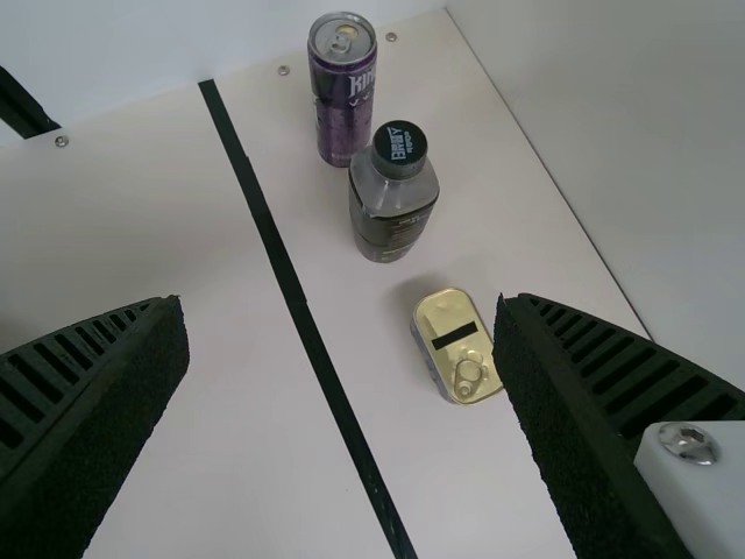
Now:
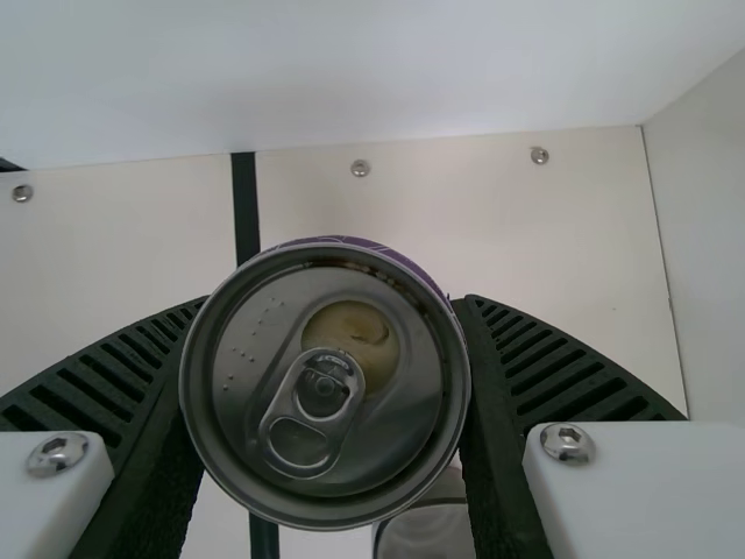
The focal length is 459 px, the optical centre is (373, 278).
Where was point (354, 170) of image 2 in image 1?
[280, 72]
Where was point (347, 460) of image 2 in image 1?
moved
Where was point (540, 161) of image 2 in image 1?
[392, 39]
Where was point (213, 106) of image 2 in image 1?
[186, 33]
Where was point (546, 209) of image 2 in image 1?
[405, 64]
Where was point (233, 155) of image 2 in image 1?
[200, 84]
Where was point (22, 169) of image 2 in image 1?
[60, 127]
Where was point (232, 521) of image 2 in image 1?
[267, 291]
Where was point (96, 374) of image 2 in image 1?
on the gripper
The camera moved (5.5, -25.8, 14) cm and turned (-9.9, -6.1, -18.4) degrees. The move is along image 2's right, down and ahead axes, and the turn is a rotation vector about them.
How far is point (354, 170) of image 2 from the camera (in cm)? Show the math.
Match in image 1: (280, 72)
Lens distortion: small
With the camera's turn undone = (280, 72) rotated by (9.9, 6.1, 18.4) degrees = (412, -42)
Parallax in y = -42 - 170 = -212 px
Pixels from centre = -42 - 278 = -320 px
Depth = (focal length * move down - pixels from centre * move ahead) / parallax = (459 * (-25.8) - (-320) * 14) / (-212) = (-11842.2 - (-4480)) / (-212) = -7362.2 / (-212) = 34.7 cm
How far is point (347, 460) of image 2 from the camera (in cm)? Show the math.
Match in image 1: it moved, so can't triangulate
Depth ~ 8.4 cm
